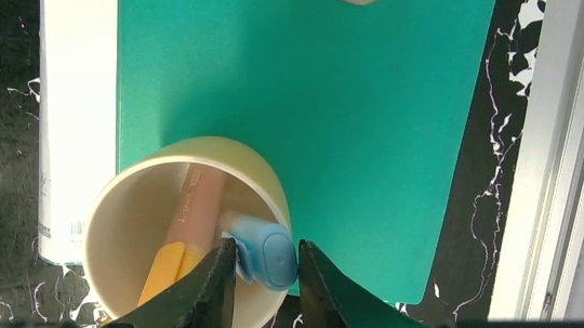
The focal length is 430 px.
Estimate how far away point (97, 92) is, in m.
0.239
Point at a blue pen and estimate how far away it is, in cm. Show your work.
Position in the image: (267, 262)
Edges: (249, 281), (265, 221)
Size in the image = sqrt((265 - 249)**2 + (281 - 221)**2) = 62 px
True size ~ 2.3 cm
Depth = focal length * true size / size in the image = 430 * 2.3 / 62 = 16.0 cm
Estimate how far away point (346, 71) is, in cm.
23.5
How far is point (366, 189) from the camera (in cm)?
25.4
